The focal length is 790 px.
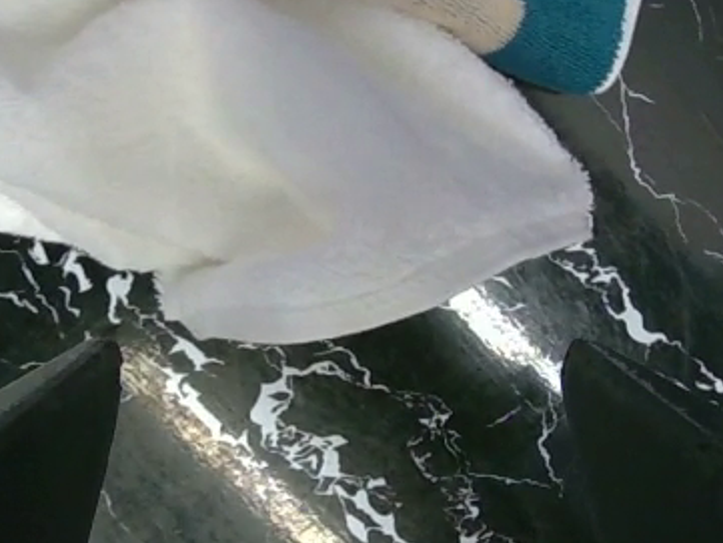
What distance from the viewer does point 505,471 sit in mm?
338

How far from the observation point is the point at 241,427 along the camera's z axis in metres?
0.33

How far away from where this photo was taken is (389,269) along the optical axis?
0.837 ft

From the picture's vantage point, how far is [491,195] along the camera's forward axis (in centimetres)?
25.1

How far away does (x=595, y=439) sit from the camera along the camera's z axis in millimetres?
135

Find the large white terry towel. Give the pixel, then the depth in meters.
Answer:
(203, 131), 0.240 meters

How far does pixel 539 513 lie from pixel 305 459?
10.5cm

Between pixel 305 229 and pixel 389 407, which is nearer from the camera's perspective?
pixel 305 229

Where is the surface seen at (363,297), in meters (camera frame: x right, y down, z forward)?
(0.001, 0.009, 0.262)

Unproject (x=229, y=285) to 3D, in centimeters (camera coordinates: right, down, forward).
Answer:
(-4.5, 0.5, 26.7)

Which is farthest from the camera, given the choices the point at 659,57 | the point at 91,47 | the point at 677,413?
the point at 659,57

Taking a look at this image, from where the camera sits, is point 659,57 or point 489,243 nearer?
point 489,243

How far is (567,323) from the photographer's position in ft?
1.06

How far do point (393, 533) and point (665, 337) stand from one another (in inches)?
5.63

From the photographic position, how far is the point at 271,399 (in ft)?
1.08

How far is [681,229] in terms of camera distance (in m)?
0.32

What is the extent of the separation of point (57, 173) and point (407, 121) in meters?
0.11

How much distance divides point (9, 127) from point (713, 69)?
0.825ft
